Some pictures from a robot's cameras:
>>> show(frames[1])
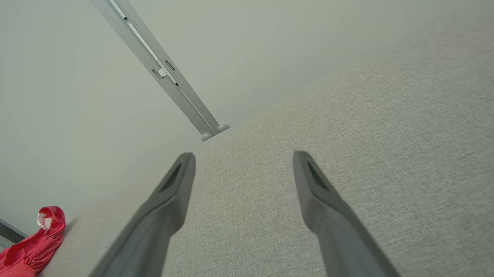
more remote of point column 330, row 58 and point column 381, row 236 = point column 330, row 58
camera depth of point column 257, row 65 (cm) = 74.1
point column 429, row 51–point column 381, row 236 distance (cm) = 28.0
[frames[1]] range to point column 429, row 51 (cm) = 33.8
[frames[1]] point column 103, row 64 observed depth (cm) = 70.8
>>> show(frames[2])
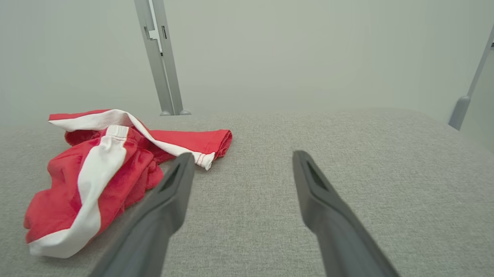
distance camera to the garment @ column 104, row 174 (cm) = 20.7
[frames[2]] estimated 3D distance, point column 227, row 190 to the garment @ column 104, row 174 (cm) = 12.5
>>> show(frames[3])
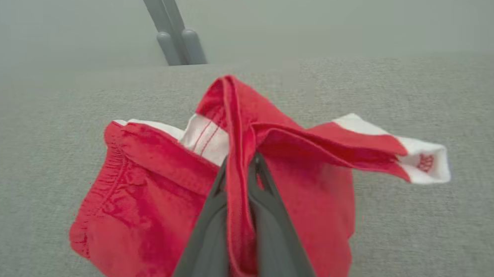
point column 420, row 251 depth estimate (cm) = 17.6
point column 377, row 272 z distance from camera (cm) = 17.1
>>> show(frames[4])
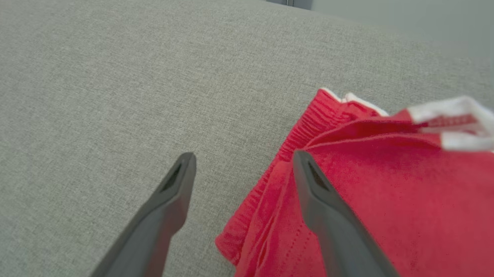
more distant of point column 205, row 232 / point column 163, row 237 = point column 205, row 232
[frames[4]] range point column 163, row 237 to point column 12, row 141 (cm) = 22.0
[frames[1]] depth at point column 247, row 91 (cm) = 78.4
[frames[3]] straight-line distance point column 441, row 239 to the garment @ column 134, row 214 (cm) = 21.6
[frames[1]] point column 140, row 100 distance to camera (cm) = 77.7
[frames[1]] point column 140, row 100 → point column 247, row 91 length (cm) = 34.4
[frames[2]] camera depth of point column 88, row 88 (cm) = 77.8
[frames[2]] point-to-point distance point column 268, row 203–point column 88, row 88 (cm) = 78.4
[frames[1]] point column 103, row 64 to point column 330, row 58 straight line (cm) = 67.5
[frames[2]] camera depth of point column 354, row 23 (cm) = 70.9
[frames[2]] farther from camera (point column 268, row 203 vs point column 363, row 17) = point column 363, row 17
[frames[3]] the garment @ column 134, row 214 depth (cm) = 16.1
